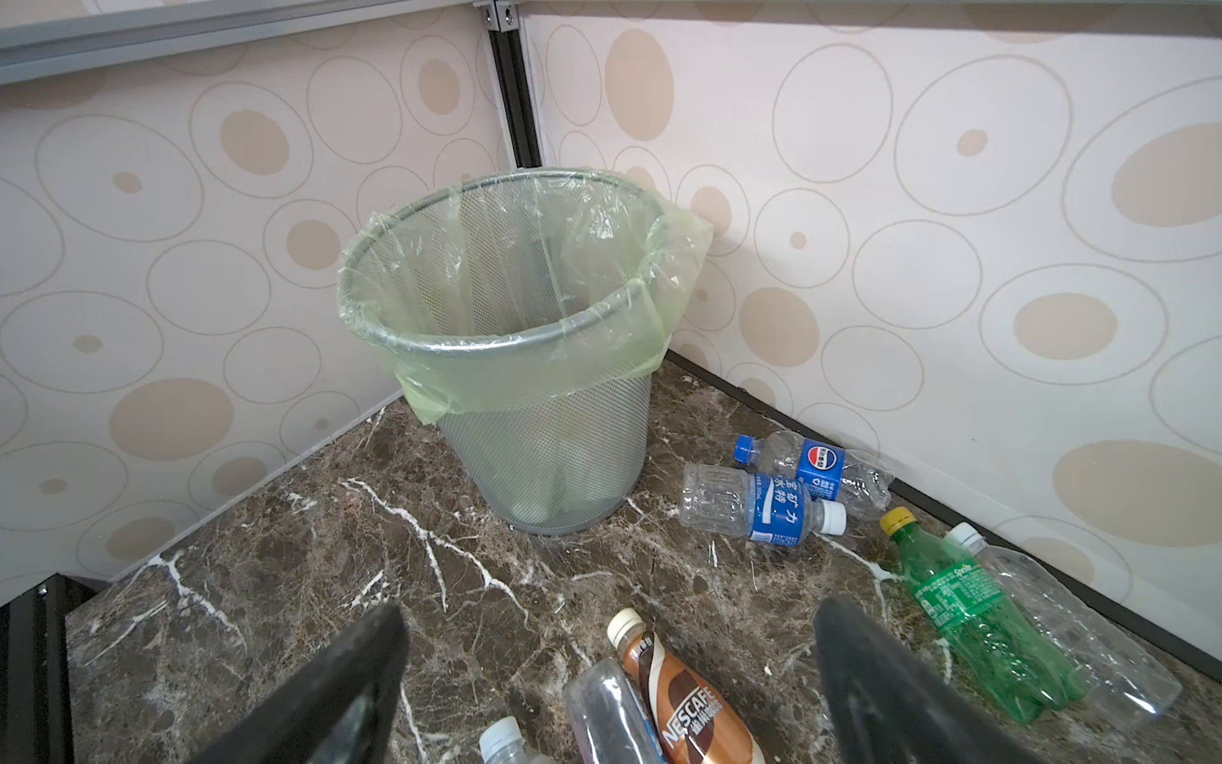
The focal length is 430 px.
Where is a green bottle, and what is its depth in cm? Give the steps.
Pixel: (972, 612)
Edge pixels: (947, 640), (1002, 589)
Apparent size = √((1002 - 947)² + (640 - 589)²) = 75 px
Physical size ≈ 5.9 cm
Depth = focal length · physical size / apparent size = 430 · 5.9 / 75 = 33.8 cm
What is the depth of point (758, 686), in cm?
37.1
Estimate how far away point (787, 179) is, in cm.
43.8
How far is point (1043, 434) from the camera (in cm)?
39.4
